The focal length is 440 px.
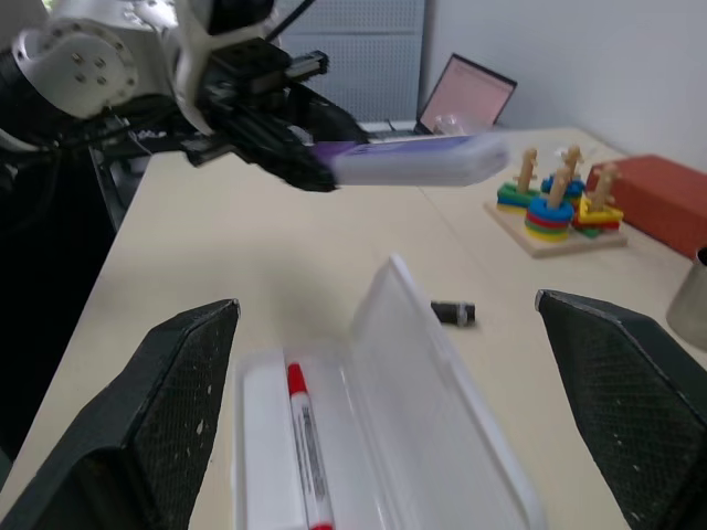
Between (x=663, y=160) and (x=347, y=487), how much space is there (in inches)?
24.50

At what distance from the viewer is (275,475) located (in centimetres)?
26.4

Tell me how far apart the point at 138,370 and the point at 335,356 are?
0.29 meters

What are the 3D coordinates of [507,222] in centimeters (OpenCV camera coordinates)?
(19.7, -5.3, 53.6)

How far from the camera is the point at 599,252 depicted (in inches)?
19.84

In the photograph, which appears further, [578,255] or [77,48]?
[578,255]

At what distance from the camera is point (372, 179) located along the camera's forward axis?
178mm

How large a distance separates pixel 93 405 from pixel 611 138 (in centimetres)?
94.8

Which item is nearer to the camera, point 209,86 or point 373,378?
point 209,86

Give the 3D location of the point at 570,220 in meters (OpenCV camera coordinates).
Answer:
(0.252, -0.051, 0.489)

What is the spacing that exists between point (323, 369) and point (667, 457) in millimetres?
289

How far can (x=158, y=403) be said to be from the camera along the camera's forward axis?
0.06 meters

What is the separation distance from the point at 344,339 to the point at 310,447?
10.6 centimetres

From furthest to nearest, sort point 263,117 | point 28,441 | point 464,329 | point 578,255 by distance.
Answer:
point 578,255 → point 464,329 → point 28,441 → point 263,117

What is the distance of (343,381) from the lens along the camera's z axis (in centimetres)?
33.1

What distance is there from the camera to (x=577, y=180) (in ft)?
1.84

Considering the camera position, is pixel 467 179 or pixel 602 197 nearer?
pixel 467 179

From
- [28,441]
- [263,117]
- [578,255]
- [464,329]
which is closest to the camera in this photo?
[263,117]

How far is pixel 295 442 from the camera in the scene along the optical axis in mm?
281

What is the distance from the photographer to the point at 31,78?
26.1cm

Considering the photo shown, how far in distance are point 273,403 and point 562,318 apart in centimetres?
25.1

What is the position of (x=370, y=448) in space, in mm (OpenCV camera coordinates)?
(15, 121, 286)

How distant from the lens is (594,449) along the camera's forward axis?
0.08m
